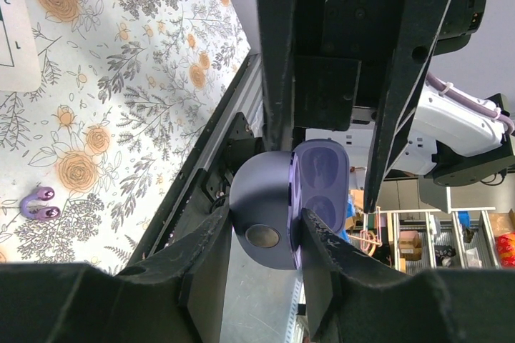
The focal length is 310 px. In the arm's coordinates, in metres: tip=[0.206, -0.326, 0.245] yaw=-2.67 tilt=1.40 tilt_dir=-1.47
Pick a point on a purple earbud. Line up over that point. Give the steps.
Purple earbud: pixel (47, 214)
Going straight down, the gripper lands at: (5, 233)
Gap right in the picture ≈ 0.020 m
Gap up in the picture ≈ 0.018 m
Picture right, in the arm's axes = (cos(yaw), sin(yaw)) = (cos(-2.67), sin(-2.67)) = (-0.891, -0.454)
Picture up, in the arm's axes = (-sin(yaw), cos(yaw)) = (0.454, -0.891)
Move = gap right × picture right + gap up × picture up = 0.020 × (-0.891, -0.454) + 0.018 × (0.454, -0.891) = (-0.010, -0.025) m
Target = tip + move = (0.206, -0.326) + (-0.010, -0.025) = (0.196, -0.351) m
Distance to move = √((-0.010)² + (-0.025)²) = 0.027 m
Lined up already (within 0.02 m)? 0.027 ≥ 0.02, so no
